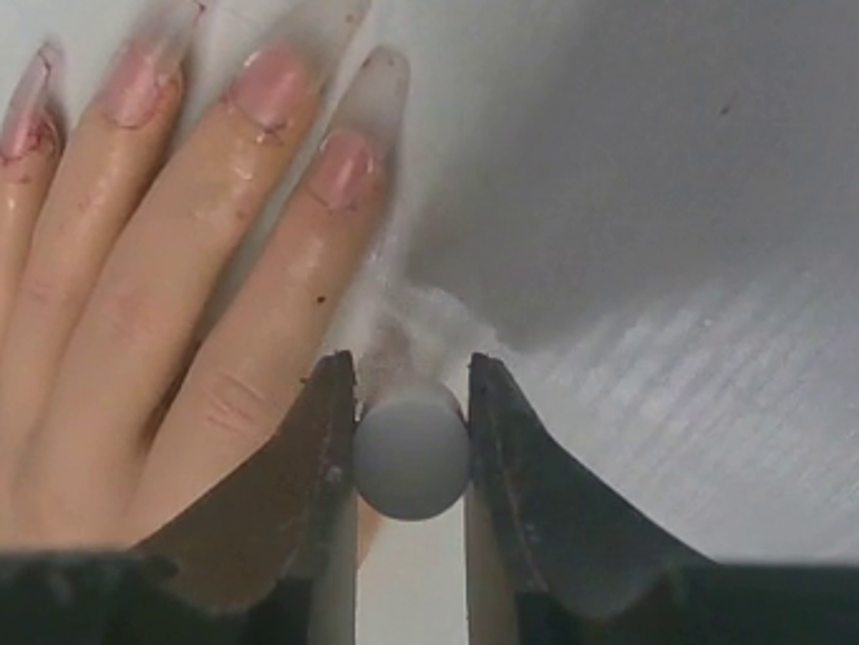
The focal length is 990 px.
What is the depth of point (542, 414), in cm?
16.0
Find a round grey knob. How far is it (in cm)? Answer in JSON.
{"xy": [409, 434], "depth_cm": 12.2}
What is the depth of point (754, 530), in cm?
15.6
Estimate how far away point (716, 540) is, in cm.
16.0
